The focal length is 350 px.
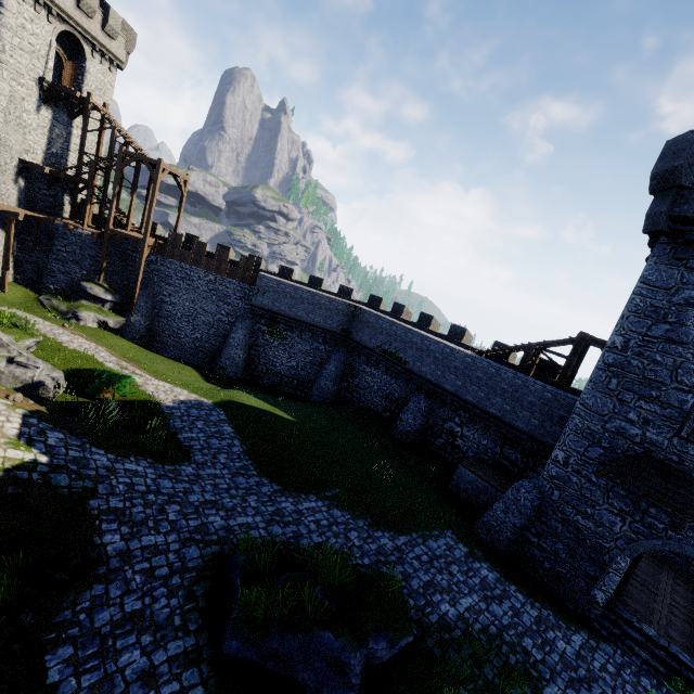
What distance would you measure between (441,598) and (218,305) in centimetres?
2489

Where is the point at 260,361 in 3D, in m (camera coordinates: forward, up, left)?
(29.31, -1.24, 7.28)

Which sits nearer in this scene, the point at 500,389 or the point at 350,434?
the point at 500,389

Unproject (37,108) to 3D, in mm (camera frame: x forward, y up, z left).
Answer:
(25750, 17663, 22974)

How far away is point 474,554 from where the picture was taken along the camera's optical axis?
13.7 m

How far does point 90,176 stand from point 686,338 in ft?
120

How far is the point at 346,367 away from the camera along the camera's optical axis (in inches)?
1112

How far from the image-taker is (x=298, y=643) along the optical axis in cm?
747

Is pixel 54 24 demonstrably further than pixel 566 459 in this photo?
Yes

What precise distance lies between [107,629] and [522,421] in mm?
17828

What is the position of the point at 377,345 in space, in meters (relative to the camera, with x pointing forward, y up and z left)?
(25.41, 0.12, -2.26)

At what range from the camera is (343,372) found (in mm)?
28391

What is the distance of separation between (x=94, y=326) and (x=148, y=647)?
25.9m

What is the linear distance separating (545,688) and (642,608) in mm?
6869

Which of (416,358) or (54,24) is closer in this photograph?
(416,358)

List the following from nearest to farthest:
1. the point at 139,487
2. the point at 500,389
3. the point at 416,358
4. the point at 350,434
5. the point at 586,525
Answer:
1. the point at 139,487
2. the point at 586,525
3. the point at 500,389
4. the point at 350,434
5. the point at 416,358

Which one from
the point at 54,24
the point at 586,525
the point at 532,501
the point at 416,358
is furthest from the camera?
the point at 54,24

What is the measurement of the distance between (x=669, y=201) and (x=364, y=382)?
19.3m

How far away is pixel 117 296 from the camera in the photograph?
2783 centimetres

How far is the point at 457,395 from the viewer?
2061cm

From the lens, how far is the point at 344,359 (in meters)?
28.0

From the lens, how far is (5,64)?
906 inches

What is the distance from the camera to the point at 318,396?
2769 cm
